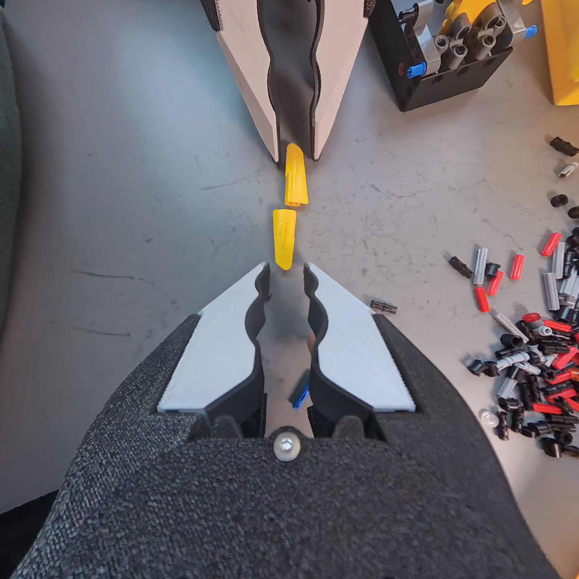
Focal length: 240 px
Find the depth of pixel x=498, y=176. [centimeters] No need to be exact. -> 16
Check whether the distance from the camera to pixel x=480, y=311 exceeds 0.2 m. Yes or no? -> no
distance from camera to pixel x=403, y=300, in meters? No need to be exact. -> 0.16
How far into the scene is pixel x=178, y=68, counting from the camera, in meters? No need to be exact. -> 0.17
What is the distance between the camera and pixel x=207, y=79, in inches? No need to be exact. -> 7
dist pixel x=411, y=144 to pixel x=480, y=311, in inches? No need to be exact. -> 5
